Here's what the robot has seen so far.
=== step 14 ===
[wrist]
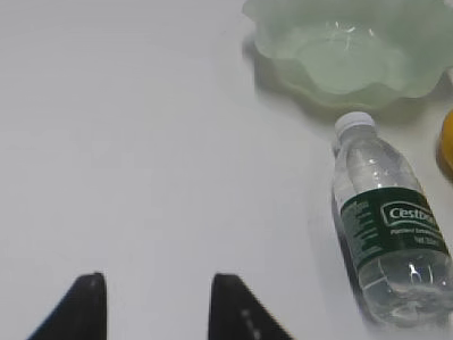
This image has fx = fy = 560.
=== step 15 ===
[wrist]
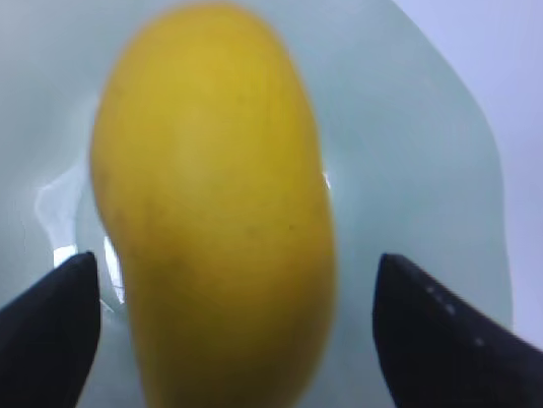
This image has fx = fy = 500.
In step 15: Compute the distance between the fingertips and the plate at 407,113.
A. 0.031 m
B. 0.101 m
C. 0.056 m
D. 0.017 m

B

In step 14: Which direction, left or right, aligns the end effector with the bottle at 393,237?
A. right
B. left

A

